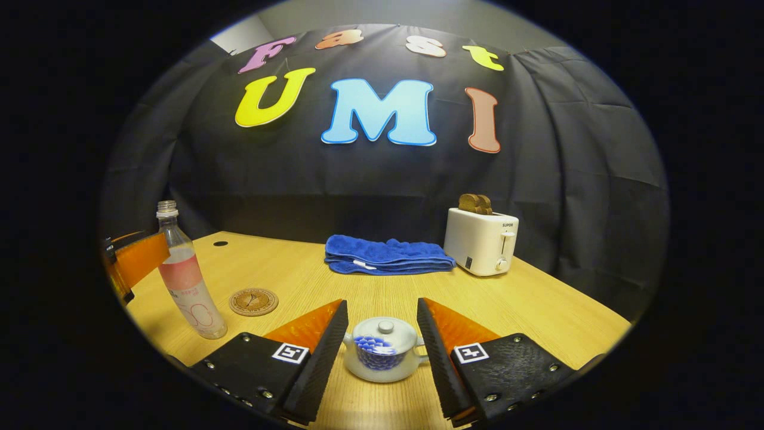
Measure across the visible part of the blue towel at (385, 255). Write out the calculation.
Actual size ≈ 32.7 cm
Edge pixels: (326, 253), (453, 259)
Apparent size = √((453 - 326)² + (259 - 253)²) = 127 px
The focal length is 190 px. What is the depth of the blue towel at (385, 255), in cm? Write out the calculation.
Depth = focal length × actual size / apparent size = 190 × 32.7 / 127 = 48.9 cm
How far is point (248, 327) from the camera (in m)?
0.171
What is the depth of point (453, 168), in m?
0.599
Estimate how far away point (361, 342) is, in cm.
11.8
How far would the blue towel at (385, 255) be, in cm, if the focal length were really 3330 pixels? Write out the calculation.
Depth = focal length × actual size / apparent size = 3330 × 32.7 / 127 = 857.4 cm
